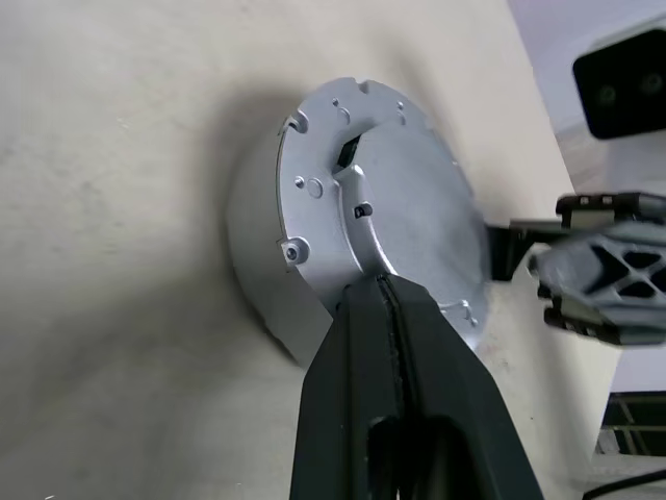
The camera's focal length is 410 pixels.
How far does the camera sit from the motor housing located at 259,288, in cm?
Approximately 11.3cm.

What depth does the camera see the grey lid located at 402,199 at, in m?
Roughly 0.120m.

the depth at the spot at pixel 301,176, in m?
Looks like 0.105m.

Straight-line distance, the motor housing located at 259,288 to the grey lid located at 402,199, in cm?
Looks like 4.8cm.

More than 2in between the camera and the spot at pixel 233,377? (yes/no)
yes

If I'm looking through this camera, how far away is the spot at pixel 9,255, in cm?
8.5cm, roughly.

